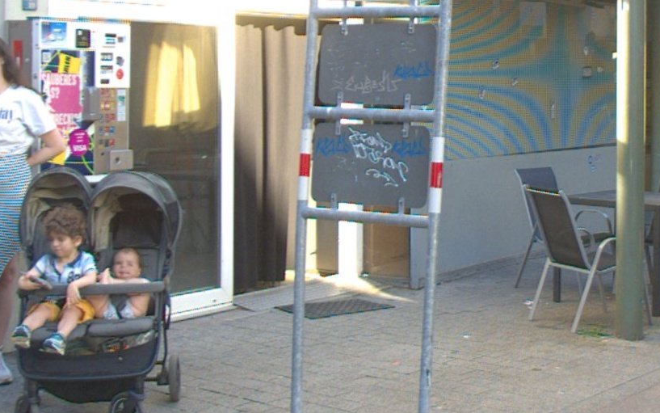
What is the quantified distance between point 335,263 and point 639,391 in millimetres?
4012

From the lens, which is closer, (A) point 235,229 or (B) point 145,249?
(B) point 145,249

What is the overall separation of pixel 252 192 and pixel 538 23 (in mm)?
3426

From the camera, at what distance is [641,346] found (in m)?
7.94

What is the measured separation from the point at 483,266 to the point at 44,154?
468 centimetres

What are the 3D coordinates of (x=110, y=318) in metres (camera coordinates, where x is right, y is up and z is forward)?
(-1.02, -0.49, 6.32)

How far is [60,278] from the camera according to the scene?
6.29 meters

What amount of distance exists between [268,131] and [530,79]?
9.28ft

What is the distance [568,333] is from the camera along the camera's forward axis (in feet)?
27.4

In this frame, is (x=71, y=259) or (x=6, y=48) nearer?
(x=71, y=259)

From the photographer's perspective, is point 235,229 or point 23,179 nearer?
point 23,179

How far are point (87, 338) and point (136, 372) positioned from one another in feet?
0.91

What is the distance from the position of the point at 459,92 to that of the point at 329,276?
175 cm

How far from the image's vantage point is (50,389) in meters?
6.30

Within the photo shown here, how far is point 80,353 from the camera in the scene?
6.40 metres

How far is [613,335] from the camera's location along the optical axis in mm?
8323

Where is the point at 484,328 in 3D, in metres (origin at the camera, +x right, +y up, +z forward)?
(1.00, -0.76, 8.50)

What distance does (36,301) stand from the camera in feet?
22.2

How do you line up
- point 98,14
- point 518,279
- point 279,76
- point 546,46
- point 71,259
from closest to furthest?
point 71,259, point 98,14, point 279,76, point 518,279, point 546,46

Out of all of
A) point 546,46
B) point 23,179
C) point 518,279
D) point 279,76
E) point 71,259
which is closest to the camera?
point 71,259

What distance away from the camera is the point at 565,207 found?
33.9 ft

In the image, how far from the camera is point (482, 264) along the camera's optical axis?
10.8m

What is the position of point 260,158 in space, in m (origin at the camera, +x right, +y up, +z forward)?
(-0.50, 0.33, 9.67)
